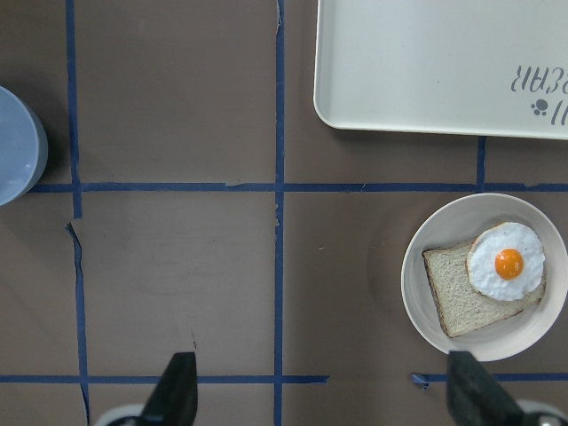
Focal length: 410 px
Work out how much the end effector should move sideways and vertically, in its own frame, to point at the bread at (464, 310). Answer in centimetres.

It's 19.6 cm right and 9.2 cm down in the gripper's frame.

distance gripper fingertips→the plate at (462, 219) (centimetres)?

It measures 38.5 cm.

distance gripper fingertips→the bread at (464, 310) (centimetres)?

It measures 38.6 cm.

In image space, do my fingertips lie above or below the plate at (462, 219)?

In the picture, the fingertips are below the plate at (462, 219).

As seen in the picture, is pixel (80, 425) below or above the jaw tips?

Pixel (80, 425) appears below the jaw tips in the picture.

